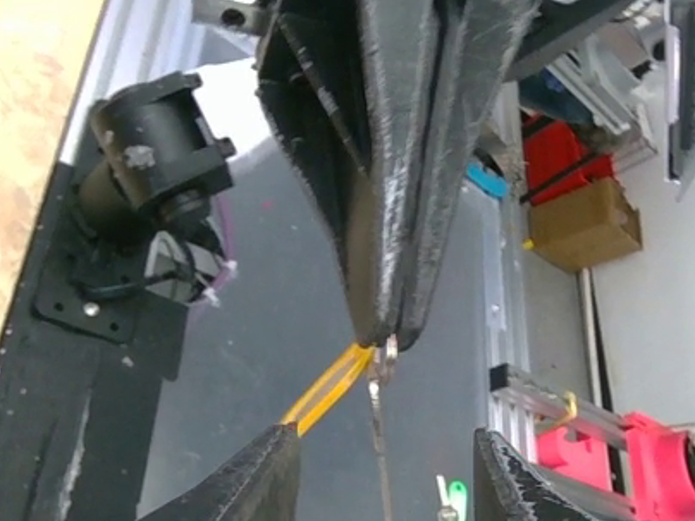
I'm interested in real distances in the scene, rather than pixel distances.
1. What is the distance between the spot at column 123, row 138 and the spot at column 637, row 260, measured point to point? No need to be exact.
The spot at column 637, row 260 lies at a distance from the spot at column 123, row 138 of about 103 inches.
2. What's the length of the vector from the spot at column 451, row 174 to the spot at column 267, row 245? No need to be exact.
A string stretched from the spot at column 451, row 174 to the spot at column 267, row 245 would measure 21 inches.
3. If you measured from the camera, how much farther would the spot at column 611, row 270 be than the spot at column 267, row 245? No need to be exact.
The spot at column 611, row 270 is farther from the camera than the spot at column 267, row 245 by 85 inches.
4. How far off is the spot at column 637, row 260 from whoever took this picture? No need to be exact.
The range from the camera to the spot at column 637, row 260 is 109 inches.
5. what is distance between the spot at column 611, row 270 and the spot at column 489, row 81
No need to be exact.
The straight-line distance between the spot at column 611, row 270 and the spot at column 489, row 81 is 114 inches.
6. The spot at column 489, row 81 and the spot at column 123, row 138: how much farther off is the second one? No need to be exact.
Taking the spot at column 489, row 81 as the reference, the spot at column 123, row 138 is farther away by 13 inches.
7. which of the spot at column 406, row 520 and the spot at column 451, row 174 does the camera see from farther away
Seen from the camera, of the spot at column 406, row 520 and the spot at column 451, row 174 the further one is the spot at column 406, row 520.
